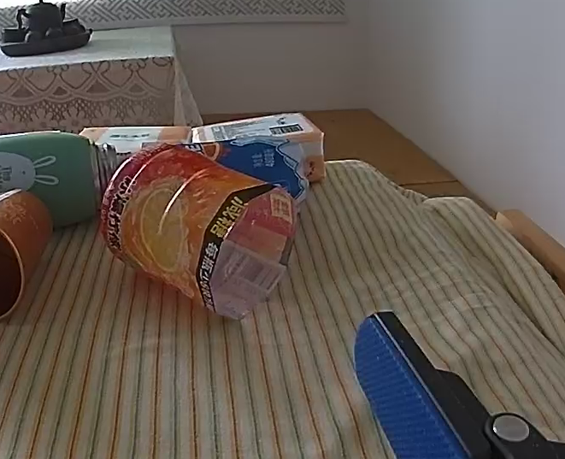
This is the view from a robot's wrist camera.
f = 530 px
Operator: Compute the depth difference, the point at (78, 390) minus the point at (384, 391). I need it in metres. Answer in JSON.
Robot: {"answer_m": 0.143}
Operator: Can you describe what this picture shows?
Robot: A blue and black gripper finger reaches over a striped cloth where a red and orange container with a citrus picture lies on its side near a green bottle, an orange cup and some packages, with a tea set on a lace-covered table behind.
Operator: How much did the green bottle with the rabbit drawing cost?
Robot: Can't tell from the photo.
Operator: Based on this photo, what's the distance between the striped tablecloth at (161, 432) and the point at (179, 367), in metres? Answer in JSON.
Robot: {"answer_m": 0.047}
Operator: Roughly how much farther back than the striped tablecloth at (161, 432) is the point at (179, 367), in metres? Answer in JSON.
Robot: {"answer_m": 0.042}
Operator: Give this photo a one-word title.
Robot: Tabletop
